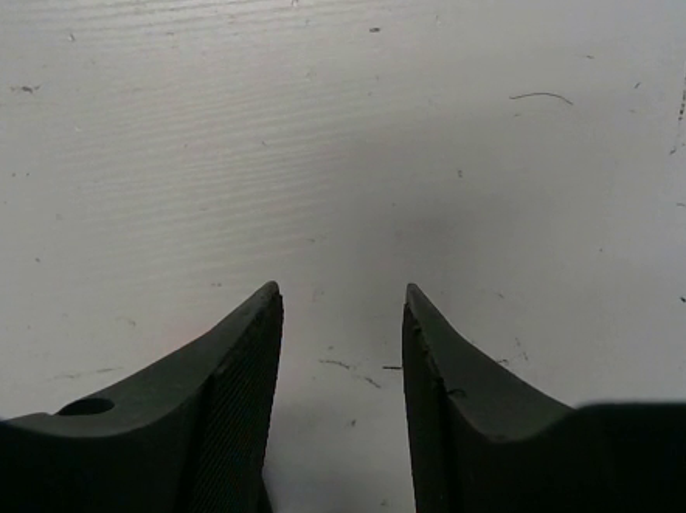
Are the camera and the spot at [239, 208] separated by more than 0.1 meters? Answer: Yes.
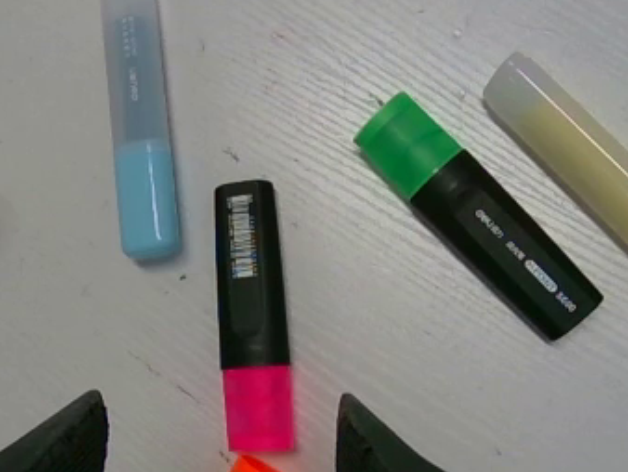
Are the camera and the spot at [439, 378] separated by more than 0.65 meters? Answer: No.
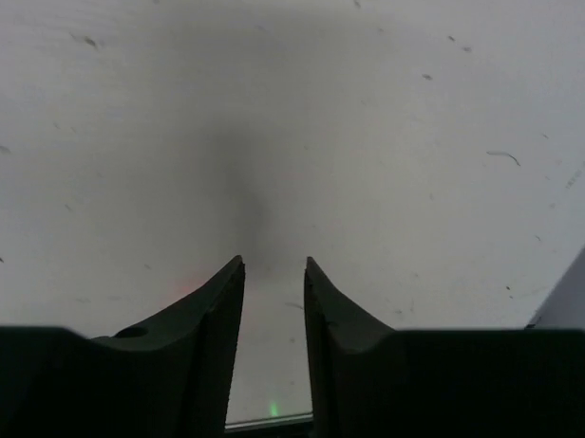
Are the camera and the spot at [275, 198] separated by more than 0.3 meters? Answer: No.
